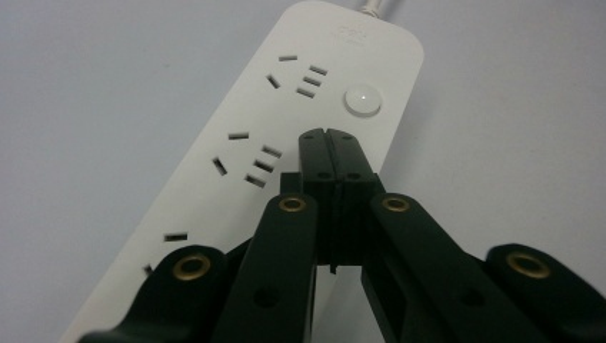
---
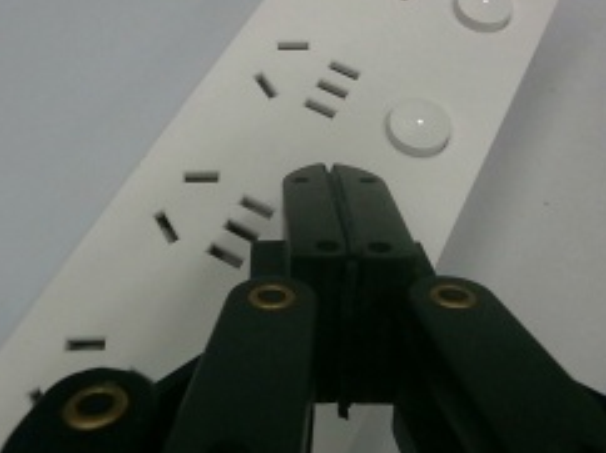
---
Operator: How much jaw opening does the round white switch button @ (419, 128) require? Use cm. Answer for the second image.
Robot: 1.5 centimeters
